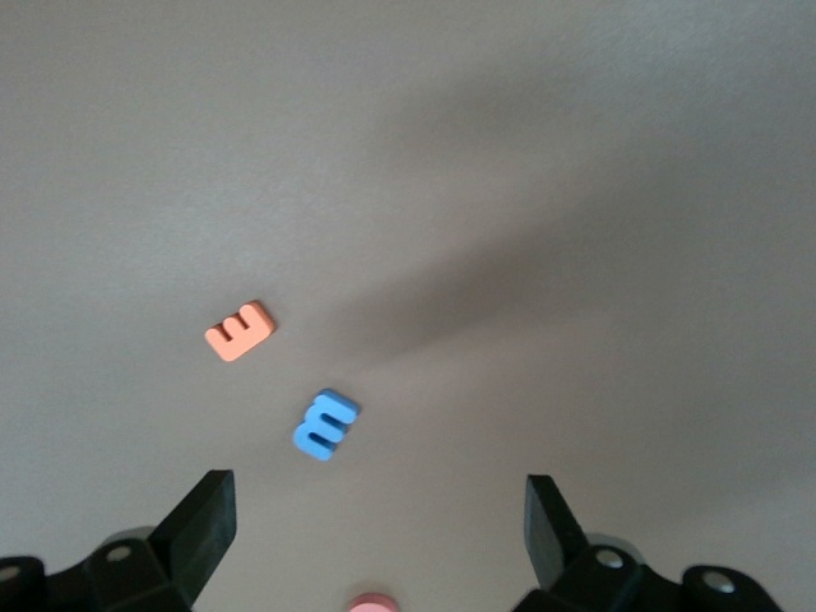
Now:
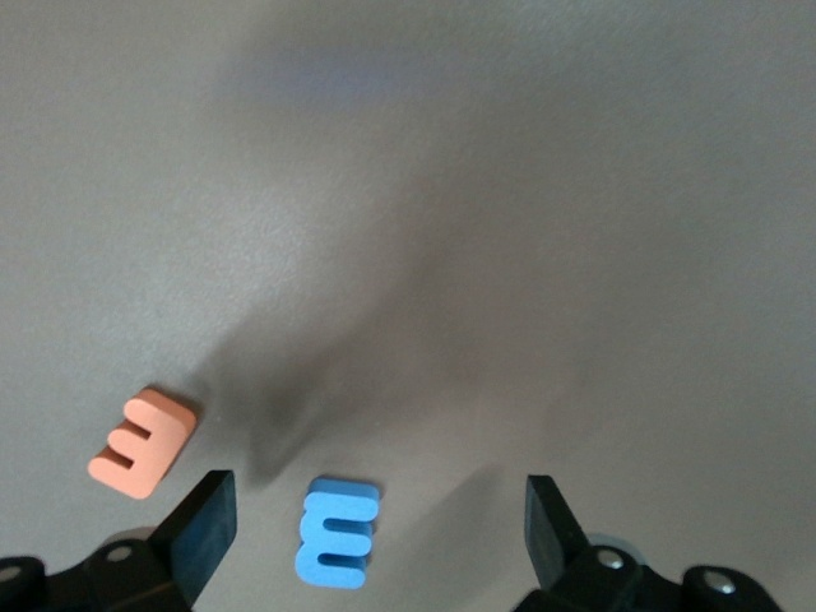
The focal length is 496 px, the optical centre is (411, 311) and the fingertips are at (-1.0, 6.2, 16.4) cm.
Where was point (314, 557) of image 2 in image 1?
[307, 432]
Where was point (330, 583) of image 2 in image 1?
[309, 451]
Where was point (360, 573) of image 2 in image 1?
[328, 452]
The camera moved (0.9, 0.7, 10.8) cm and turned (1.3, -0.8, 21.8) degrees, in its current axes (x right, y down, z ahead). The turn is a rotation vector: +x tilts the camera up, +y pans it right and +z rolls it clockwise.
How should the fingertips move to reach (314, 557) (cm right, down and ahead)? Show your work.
In image 1: (307, 432)
Lens distortion: small
Without the rotation = (307, 432) rotated by (-1.3, 0.8, -21.8) degrees = (368, 472)
Parallax in y = 472 − 557 = -85 px
Pixels from centre = 472 − 311 = 161 px
Depth = (focal length × move down − pixels from centre × move ahead) ÷ parallax = (496 × 0.7 − 161 × 10.8) ÷ (-85) = (347.2 − 1738.8) ÷ (-85) = -1391.6 ÷ (-85) = 16.4 cm
Right of the camera = (x − centre x) × depth ÷ focal length = (314 − 411) × 16.4 ÷ 496 = -3.2 cm
Down from the camera = (y − centre y) × depth ÷ focal length = (557 − 311) × 16.4 ÷ 496 = 8.1 cm
From the fingertips = (right, down, depth) − fingertips = (-3.2, 8.1, 16.4) − (-1.0, 6.2, 16.4) = (-2.2, 1.9, 0.0) cm
Between the fingers? no
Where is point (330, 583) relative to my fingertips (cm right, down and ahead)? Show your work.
In image 1: (309, 451)
Lens distortion: small
Without the rotation = (309, 451) rotated by (-1.3, 0.8, -21.8) degrees = (377, 489)
Parallax in y = 489 − 583 = -94 px
Pixels from centre = 489 − 311 = 178 px
Depth = (focal length × move down − pixels from centre × move ahead) ÷ parallax = (496 × 0.7 − 178 × 10.8) ÷ (-94) = (347.2 − 1922.4) ÷ (-94) = -1575.2 ÷ (-94) = 16.8 cm
Right of the camera = (x − centre x) × depth ÷ focal length = (330 − 411) × 16.8 ÷ 496 = -2.7 cm
Down from the camera = (y − centre y) × depth ÷ focal length = (583 − 311) × 16.8 ÷ 496 = 9.2 cm
From the fingertips = (right, down, depth) − fingertips = (-2.7, 9.2, 16.8) − (-1.0, 6.2, 16.4) = (-1.7, 3.0, 0.4) cm
Between the fingers? no
